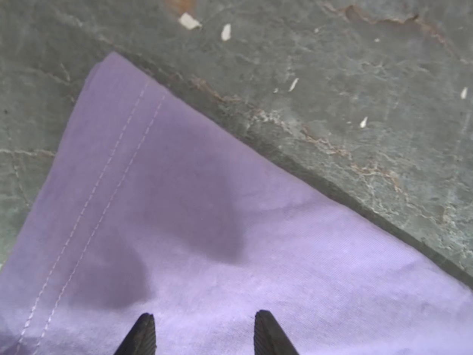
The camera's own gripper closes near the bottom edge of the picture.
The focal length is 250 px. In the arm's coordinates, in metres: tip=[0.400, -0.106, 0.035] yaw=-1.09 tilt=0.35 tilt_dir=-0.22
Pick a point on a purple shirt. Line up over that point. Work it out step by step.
Purple shirt: at (235, 226)
Going straight down, the gripper lands at: (194, 302)
Error right in the image ~ 0.018 m
Error up in the image ~ 0.031 m
Image right, in the arm's axes = (cos(yaw), sin(yaw)) = (cos(-1.09), sin(-1.09)) = (0.462, -0.887)
Image up, in the arm's axes = (-sin(yaw), cos(yaw)) = (0.887, 0.462)
Move = error right * image right + error up * image up = 0.018 * (0.462, -0.887) + 0.031 * (0.887, 0.462) = (0.036, -0.002) m
Goal = tip + move = (0.400, -0.106) + (0.036, -0.002) = (0.436, -0.108) m
Length of the move = sqrt(0.036**2 + (-0.002)**2) = 0.036 m
Lined up before moving (within 0.02 m)? 0.036 >= 0.02, so no
